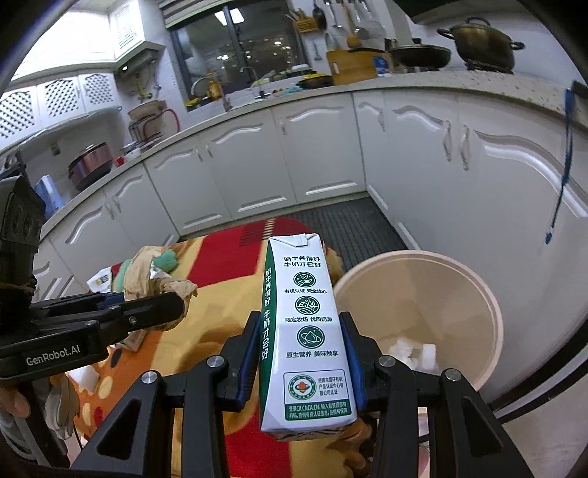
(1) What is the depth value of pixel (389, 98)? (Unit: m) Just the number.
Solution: 0.621
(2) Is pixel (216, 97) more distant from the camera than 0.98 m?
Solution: yes
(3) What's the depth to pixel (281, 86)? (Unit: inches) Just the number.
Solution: 52.3
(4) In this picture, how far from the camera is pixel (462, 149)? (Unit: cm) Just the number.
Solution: 36.9
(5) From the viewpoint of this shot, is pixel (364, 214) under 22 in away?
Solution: no
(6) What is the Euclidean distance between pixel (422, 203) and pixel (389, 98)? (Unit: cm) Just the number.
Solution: 41.2
